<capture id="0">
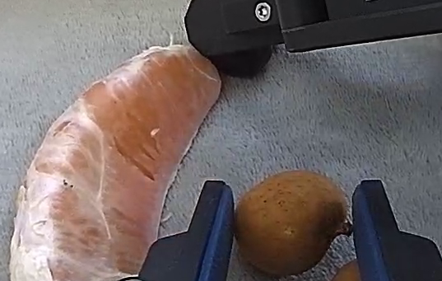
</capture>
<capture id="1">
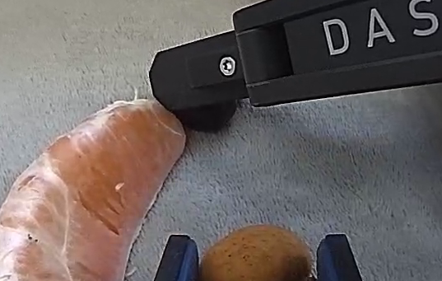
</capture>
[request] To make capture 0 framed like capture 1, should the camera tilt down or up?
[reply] up
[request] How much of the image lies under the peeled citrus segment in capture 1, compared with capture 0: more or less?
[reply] less
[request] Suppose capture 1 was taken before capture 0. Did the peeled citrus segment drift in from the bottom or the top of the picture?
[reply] the bottom
